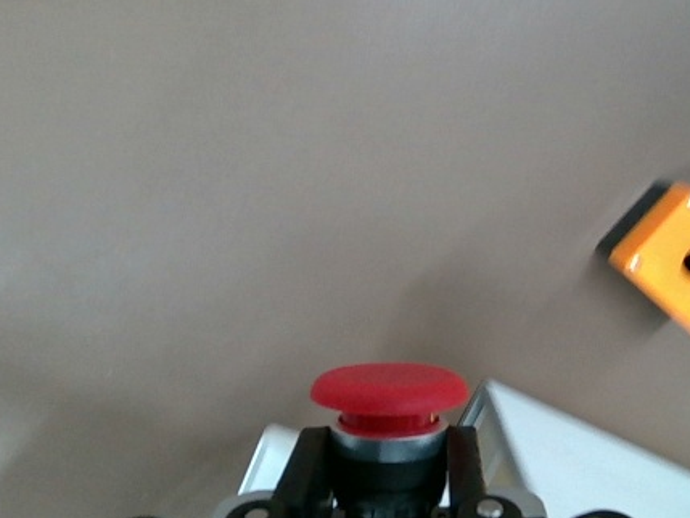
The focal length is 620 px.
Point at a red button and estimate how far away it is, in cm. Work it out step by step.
Location: (380, 399)
Opposite edges: (316, 401), (464, 401)
Apparent size = 464 - 316 = 148 px
Physical size ≈ 3.6 cm
Distance = focal length · physical size / apparent size = 620 · 3.6 / 148 = 15.1 cm
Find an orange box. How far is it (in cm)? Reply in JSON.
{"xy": [684, 251], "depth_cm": 43.6}
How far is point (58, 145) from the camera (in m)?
0.456
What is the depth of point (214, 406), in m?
0.507
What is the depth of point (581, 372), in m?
0.519
